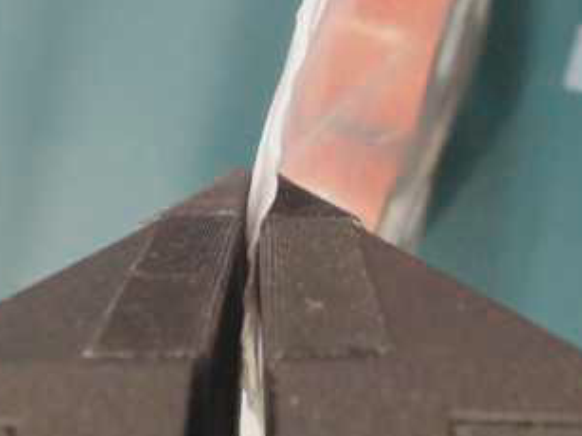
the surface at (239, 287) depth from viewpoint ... 5.1 inches
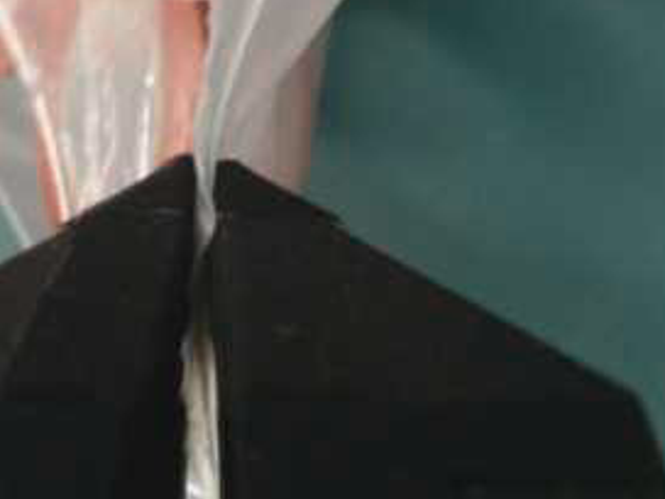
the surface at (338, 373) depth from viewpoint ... 3.8 inches
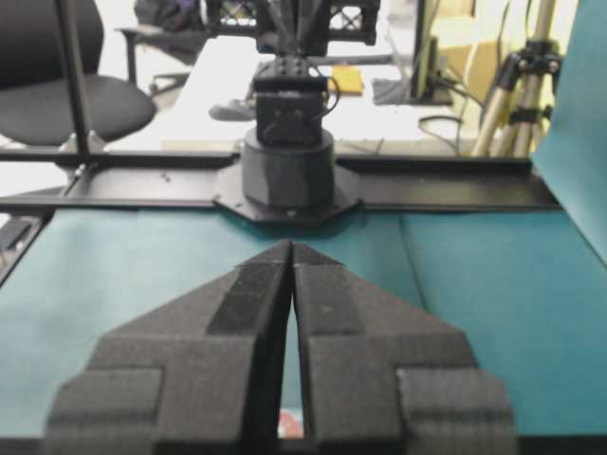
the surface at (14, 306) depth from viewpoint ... 24.6 inches
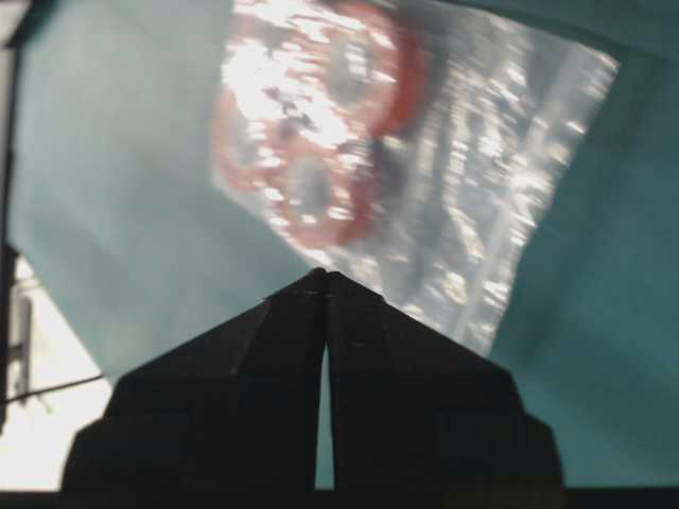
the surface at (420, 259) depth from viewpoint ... 12.0 inches
